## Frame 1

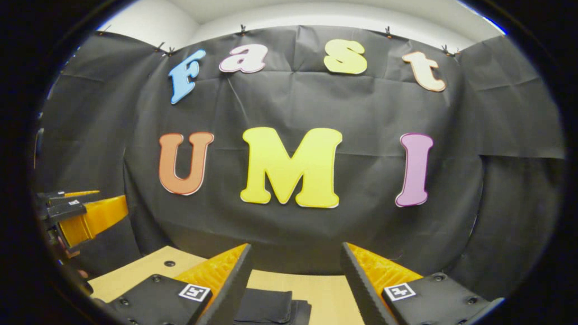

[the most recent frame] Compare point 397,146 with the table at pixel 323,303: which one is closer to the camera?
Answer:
table at pixel 323,303
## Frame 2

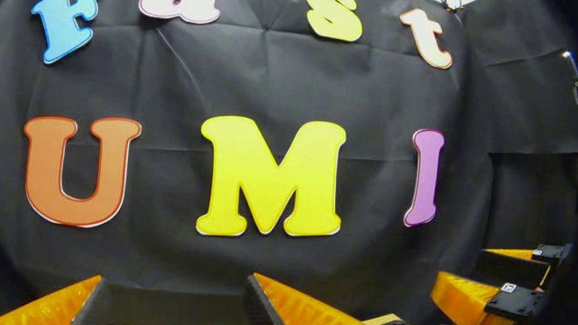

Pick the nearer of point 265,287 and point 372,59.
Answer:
point 265,287
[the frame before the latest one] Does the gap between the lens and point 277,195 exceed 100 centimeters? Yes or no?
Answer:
no
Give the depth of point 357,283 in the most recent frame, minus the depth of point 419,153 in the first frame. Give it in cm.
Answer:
13.3
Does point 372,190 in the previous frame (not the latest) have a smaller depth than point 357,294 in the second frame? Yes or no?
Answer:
yes
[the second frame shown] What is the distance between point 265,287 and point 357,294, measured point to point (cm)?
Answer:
66.3
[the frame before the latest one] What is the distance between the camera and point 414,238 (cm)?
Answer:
53.2
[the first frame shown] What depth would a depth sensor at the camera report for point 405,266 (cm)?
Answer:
52.7
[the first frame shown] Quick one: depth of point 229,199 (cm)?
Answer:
62.9
